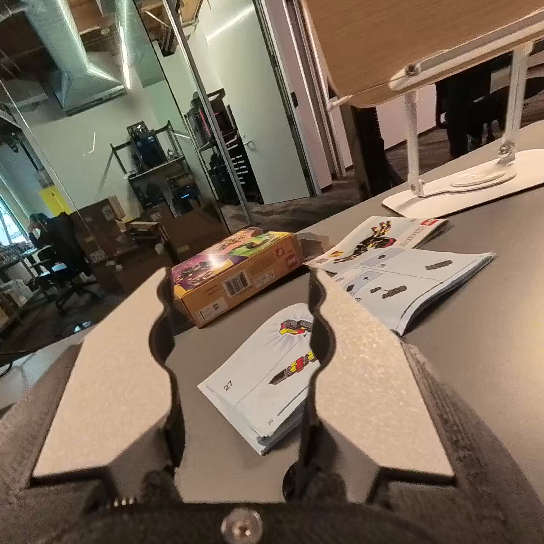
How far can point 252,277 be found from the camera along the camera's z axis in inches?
15.52

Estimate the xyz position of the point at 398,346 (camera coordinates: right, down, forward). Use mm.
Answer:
(35, 22, 93)

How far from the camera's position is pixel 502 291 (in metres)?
0.265

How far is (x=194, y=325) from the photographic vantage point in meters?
0.385

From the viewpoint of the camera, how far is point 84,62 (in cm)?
485.6

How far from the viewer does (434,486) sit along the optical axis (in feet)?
0.193

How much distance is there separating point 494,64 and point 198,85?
2663 millimetres

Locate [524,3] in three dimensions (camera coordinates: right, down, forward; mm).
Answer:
(283, -299, 434)

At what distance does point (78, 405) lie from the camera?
0.222 ft

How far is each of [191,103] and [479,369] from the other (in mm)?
5050

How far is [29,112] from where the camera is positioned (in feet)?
16.225

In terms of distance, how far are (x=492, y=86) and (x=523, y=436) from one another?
140.67 inches

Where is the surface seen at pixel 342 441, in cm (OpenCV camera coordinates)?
(1.4, 3.5, 6.5)

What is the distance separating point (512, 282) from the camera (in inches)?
10.68

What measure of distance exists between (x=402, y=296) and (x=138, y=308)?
9.00 inches

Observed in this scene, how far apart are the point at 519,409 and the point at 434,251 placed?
20.5 centimetres

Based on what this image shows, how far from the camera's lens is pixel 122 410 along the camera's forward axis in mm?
67
